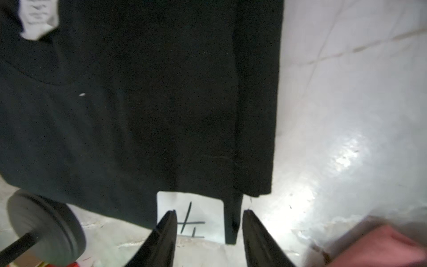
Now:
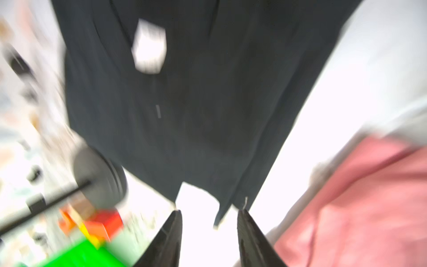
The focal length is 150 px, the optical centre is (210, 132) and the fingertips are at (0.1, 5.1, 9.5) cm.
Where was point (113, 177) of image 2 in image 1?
[60, 228]
